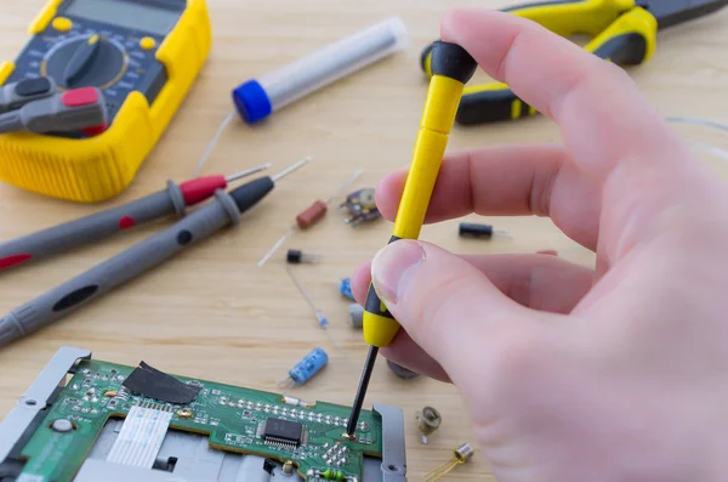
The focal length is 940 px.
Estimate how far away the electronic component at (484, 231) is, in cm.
38.6
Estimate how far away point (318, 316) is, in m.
0.364
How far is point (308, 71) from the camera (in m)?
0.438
